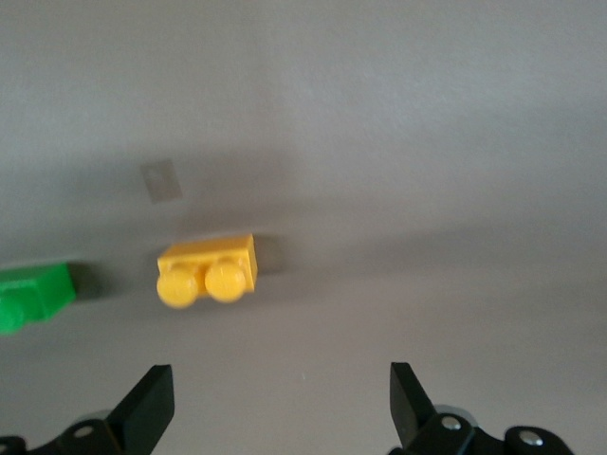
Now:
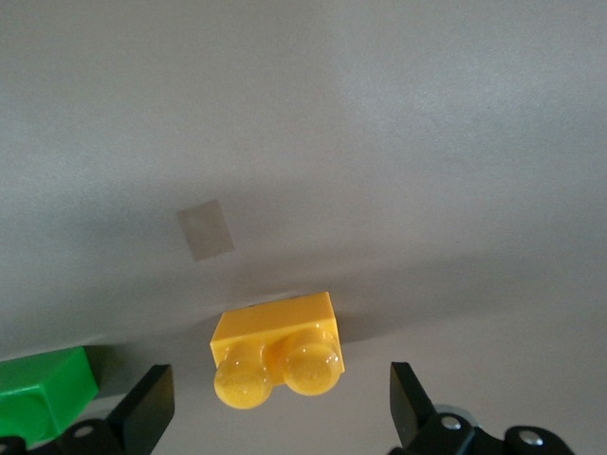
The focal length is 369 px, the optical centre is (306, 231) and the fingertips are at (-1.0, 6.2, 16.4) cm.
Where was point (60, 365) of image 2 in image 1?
[48, 271]
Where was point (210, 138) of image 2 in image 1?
[168, 113]
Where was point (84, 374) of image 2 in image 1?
[66, 282]
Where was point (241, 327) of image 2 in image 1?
[181, 251]
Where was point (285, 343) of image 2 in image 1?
[211, 265]
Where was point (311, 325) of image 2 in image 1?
[231, 254]
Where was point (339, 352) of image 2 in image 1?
[248, 273]
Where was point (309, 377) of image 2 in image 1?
[222, 287]
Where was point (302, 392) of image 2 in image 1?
[217, 298]
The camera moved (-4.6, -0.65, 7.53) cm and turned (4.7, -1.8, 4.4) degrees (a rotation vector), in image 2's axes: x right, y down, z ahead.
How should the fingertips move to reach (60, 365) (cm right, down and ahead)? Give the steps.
Same point in image 1: (48, 271)
Lens distortion: small
Without the rotation = (48, 271) rotated by (-4.7, 1.8, -4.4) degrees = (66, 320)
Parallax in y = 320 - 365 = -45 px
Pixels from centre = 320 - 231 = 89 px
Depth = (focal length * move down - pixels from centre * move ahead) / parallax = (369 * (-0.65) - 89 * 7.53) / (-45) = (-239.85 - 670.17) / (-45) = -910.02 / (-45) = 20.2 cm
Right of the camera: about -13.7 cm
Down from the camera: about 7.4 cm
Offset = (right, down, depth) - fingertips = (-13.7, 7.4, 20.2) - (-1.0, 6.2, 16.4) = (-12.7, 1.2, 3.8) cm
Between the fingers? no
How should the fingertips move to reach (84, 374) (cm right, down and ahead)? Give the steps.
Same point in image 1: (66, 282)
Lens distortion: small
Without the rotation = (66, 282) rotated by (-4.7, 1.8, -4.4) degrees = (84, 330)
Parallax in y = 330 - 374 = -44 px
Pixels from centre = 330 - 231 = 99 px
Depth = (focal length * move down - pixels from centre * move ahead) / parallax = (369 * (-0.65) - 99 * 7.53) / (-44) = (-239.85 - 745.47) / (-44) = -985.32 / (-44) = 22.4 cm
Right of the camera: about -13.6 cm
Down from the camera: about 8.8 cm
Offset = (right, down, depth) - fingertips = (-13.6, 8.8, 22.4) - (-1.0, 6.2, 16.4) = (-12.6, 2.6, 6.0) cm
Between the fingers? no
